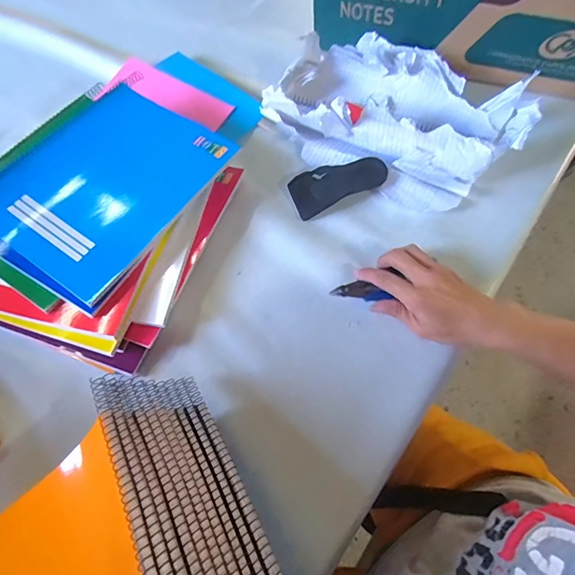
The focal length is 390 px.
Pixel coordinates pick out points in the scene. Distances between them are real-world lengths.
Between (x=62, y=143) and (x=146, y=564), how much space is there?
0.466m

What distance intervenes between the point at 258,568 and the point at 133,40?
798 mm

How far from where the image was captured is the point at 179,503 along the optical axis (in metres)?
0.285

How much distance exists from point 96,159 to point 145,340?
9.05 inches

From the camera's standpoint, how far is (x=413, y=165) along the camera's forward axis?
47.9 centimetres

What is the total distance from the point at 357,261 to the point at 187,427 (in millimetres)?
251

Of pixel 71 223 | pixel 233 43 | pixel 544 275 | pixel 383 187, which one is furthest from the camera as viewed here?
pixel 544 275

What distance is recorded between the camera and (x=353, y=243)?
464 millimetres

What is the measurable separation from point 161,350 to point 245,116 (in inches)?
13.56

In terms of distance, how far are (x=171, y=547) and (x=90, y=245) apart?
30.4cm

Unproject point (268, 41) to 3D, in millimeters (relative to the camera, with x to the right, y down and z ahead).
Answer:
(-30, -405, 643)

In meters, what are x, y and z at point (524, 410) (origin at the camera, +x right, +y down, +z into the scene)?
(0.662, 0.343, 1.091)

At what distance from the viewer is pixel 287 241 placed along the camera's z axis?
471 mm

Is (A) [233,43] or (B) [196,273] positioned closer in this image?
(B) [196,273]

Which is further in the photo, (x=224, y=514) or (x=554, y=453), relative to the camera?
(x=554, y=453)

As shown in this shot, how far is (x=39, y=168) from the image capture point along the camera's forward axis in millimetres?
463

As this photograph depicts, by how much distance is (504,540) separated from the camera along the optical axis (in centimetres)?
26.2

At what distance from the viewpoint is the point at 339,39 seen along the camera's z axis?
0.581 meters

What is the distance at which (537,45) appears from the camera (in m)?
0.493

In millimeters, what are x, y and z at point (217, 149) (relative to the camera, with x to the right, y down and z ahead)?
(-86, -168, 475)

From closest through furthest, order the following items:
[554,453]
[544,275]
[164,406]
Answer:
[164,406], [554,453], [544,275]

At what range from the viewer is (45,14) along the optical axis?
0.713 meters
